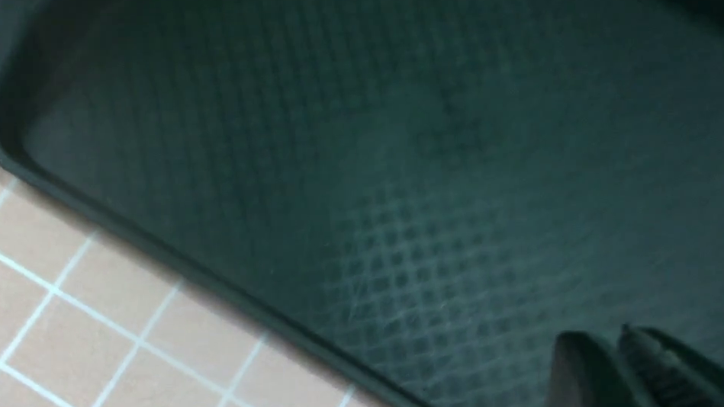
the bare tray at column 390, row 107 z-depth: 14.8 in
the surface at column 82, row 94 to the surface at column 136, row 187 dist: 2.3 in
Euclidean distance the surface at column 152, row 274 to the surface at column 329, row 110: 4.9 in
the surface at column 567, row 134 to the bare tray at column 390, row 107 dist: 3.9 in
